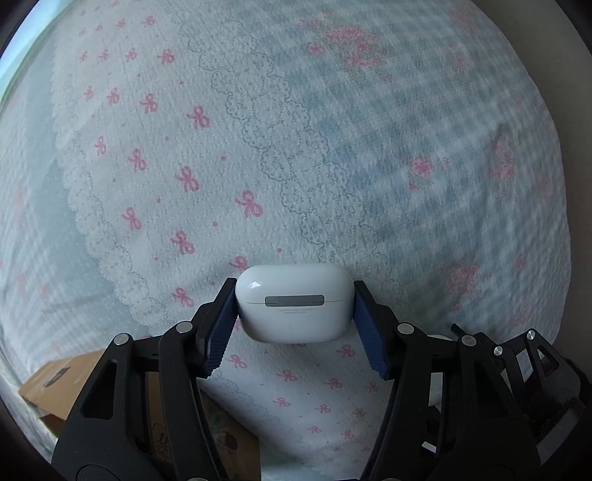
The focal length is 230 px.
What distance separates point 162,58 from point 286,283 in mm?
168

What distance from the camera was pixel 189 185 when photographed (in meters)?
0.121

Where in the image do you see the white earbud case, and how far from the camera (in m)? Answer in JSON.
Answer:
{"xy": [293, 303], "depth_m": 0.099}

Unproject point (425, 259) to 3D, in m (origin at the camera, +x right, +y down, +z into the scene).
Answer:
(0.089, 0.023, 0.138)

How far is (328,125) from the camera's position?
122 millimetres

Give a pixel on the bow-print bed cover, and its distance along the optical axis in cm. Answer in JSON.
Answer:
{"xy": [155, 177], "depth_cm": 11.8}

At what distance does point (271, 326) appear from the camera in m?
0.103

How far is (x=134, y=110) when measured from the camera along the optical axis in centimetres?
11.0

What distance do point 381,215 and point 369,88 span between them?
0.081m

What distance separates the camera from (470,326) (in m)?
0.149

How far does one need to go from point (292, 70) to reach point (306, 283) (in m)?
0.121

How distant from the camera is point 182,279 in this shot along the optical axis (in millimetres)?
129

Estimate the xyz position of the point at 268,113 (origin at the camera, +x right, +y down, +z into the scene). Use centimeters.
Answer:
(-1.6, -6.5, 11.9)

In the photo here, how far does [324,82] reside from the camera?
0.384 ft

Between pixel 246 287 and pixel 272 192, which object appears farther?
pixel 272 192

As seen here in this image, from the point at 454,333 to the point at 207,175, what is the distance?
0.229 meters

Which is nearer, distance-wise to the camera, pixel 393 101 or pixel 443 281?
pixel 393 101

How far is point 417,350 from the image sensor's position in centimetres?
6.0
